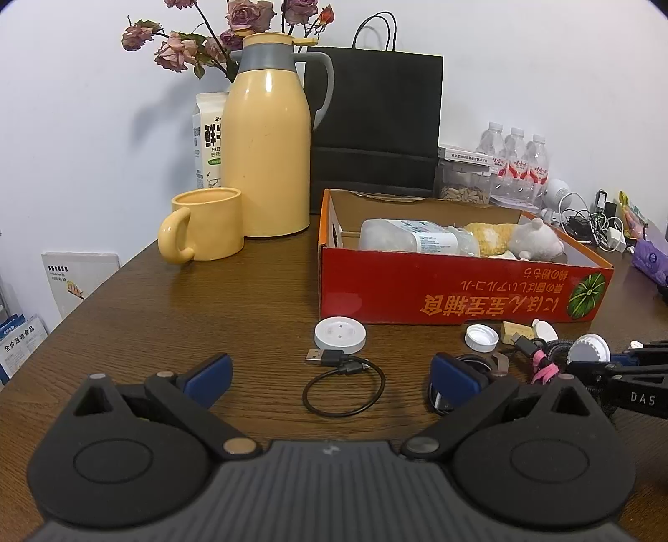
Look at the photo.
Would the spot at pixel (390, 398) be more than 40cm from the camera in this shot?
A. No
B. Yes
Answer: A
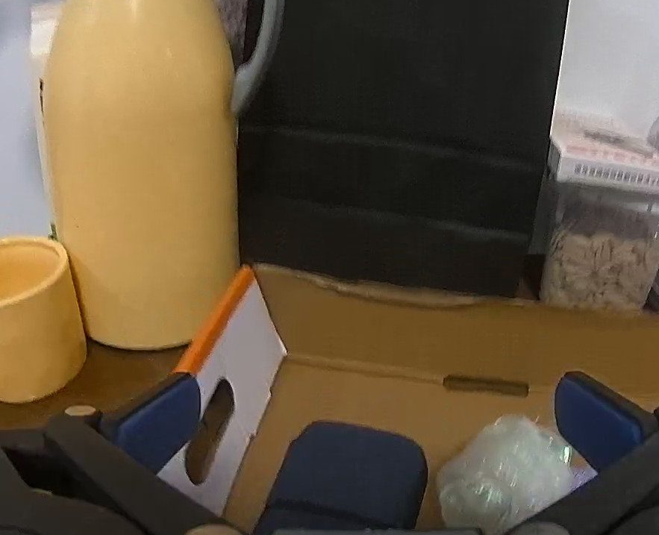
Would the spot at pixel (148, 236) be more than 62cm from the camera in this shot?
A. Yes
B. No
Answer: B
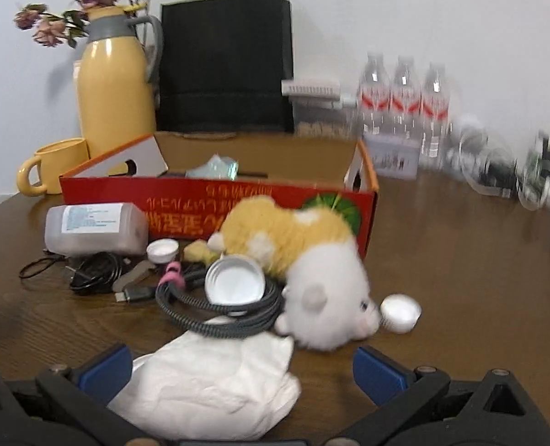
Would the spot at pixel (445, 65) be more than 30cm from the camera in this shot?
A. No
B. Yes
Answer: B
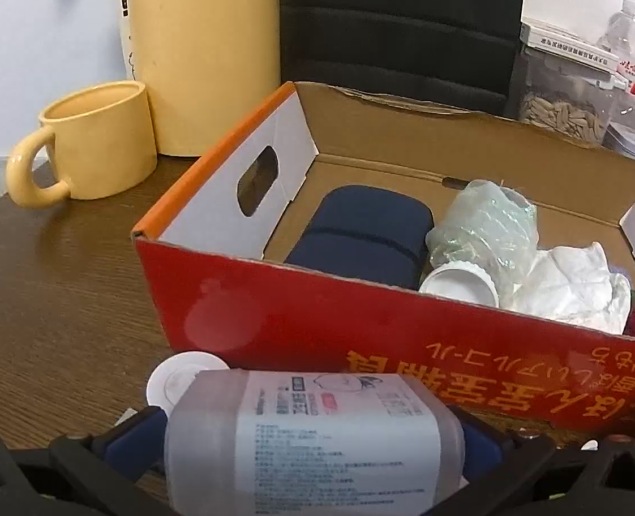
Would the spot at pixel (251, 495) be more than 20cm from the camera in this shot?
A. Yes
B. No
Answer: B
